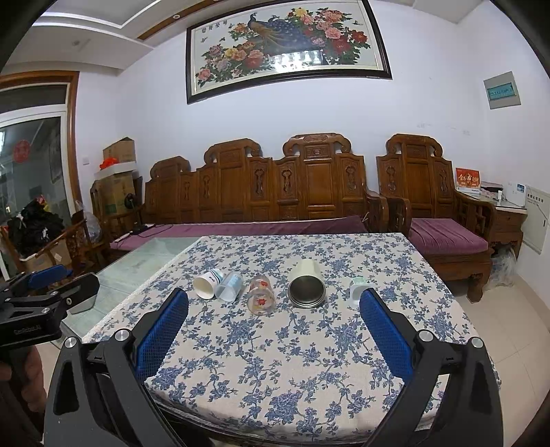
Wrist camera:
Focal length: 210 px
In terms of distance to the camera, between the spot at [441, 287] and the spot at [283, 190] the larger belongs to the spot at [283, 190].
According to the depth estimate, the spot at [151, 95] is 1.67 m from the camera.
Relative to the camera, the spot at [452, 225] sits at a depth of 1.08 m.
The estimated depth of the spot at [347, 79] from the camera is 1.28 m.
